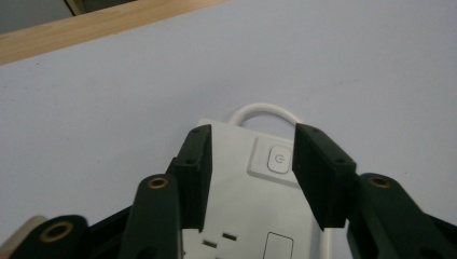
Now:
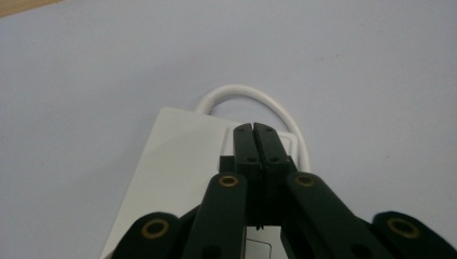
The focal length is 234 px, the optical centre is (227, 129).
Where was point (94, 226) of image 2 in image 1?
hidden
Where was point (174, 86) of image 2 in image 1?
[208, 103]
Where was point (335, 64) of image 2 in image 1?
[354, 88]
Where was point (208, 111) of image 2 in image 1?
[239, 124]
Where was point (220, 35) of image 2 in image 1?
[249, 61]
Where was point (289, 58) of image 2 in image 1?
[311, 82]
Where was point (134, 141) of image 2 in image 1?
[173, 147]
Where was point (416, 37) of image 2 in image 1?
[432, 65]
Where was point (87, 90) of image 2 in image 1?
[137, 103]
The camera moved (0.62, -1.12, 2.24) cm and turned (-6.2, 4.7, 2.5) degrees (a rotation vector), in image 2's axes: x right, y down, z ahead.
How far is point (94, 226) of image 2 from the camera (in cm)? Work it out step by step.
In image 1: hidden, so can't triangulate
Estimated depth ≈ 13.0 cm
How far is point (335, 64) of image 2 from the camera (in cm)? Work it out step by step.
In image 1: (354, 88)
Lens distortion: small
Corrected for the turn = (354, 88) rotated by (6.2, -4.7, -2.5) degrees = (331, 58)
Disparity in y = 58 - 64 = -6 px, too small to triangulate
Estimated depth ≈ 19.3 cm
